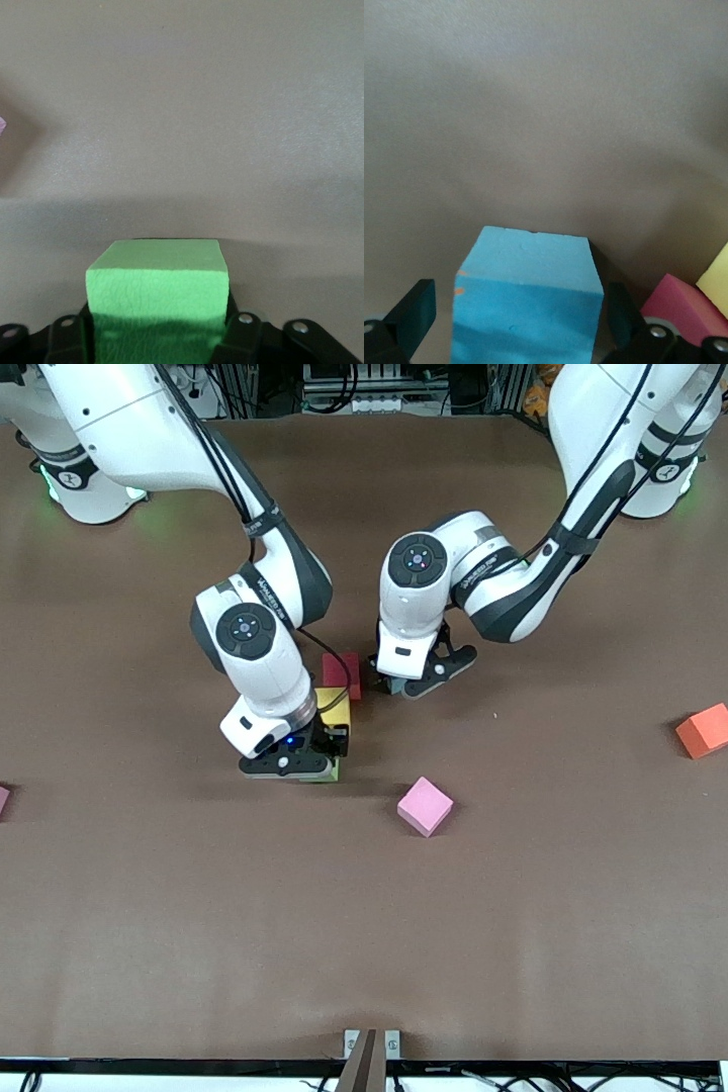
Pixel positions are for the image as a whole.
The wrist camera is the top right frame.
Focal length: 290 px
depth to the point at (x=474, y=261): 0.132 metres
the blue block at (x=523, y=303) depth estimate: 0.120 metres
the point at (x=460, y=339) camera range: 0.123 metres
